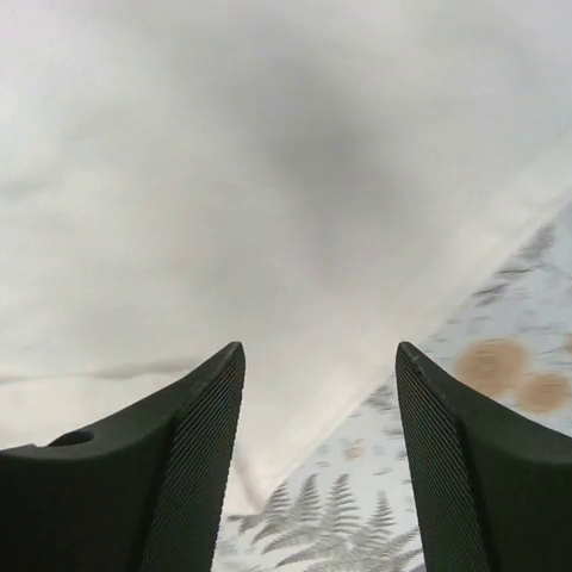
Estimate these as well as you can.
Forward distance along the gripper's pointing direction, fingertips to the floral cloth @ column 565, row 339? Report lengths in mm. Digits only.
Answer:
69
Please say if the floral cloth @ column 565, row 339 is on the left or right of the tool.
Answer:
right
